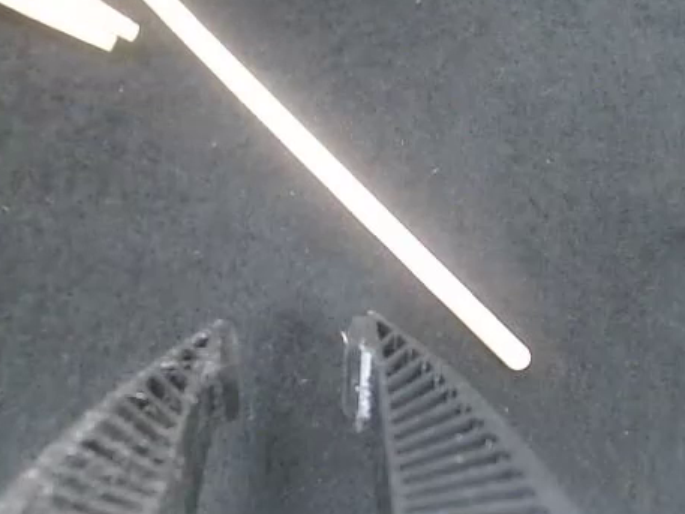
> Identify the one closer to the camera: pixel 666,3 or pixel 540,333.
pixel 540,333
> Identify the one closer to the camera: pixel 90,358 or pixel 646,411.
pixel 90,358
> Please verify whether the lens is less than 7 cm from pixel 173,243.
no
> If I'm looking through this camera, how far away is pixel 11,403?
13 cm
